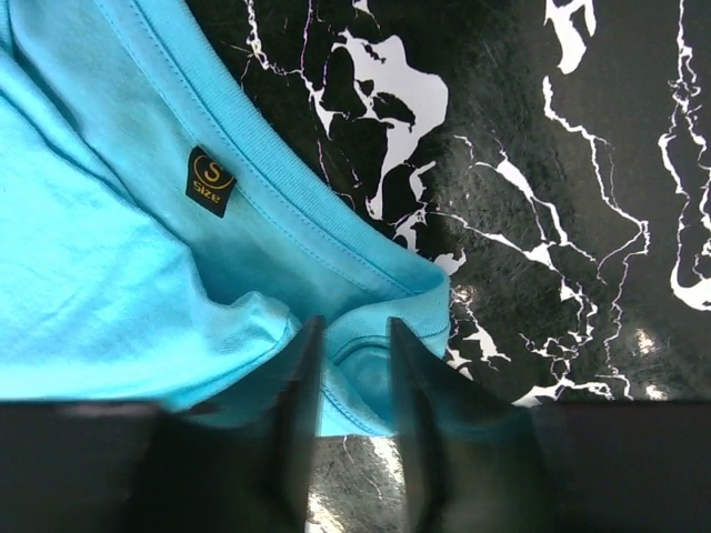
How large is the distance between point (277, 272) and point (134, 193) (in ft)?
0.174

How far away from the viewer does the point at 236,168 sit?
13.8 cm

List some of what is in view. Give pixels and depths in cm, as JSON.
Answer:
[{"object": "size label", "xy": [209, 181], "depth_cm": 13.6}, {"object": "collar", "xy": [373, 321], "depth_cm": 15.4}]

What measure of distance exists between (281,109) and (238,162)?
2.2 cm

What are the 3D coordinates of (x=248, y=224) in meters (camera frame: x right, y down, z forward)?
(-0.038, -0.016, 0.147)

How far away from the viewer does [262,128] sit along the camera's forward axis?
5.31 inches

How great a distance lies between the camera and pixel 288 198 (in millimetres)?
142

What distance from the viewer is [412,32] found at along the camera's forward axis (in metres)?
0.127

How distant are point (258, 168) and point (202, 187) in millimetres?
18

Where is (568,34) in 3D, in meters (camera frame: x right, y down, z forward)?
(0.061, -0.069, 0.126)

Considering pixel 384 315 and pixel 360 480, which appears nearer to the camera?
pixel 384 315

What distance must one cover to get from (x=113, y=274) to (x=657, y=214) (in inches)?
7.50

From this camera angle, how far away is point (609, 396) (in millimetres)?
186

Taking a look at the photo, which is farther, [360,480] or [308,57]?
[360,480]

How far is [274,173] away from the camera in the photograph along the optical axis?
0.456ft

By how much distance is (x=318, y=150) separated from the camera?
0.143 m

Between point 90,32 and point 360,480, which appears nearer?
point 90,32

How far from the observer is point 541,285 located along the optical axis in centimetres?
16.3
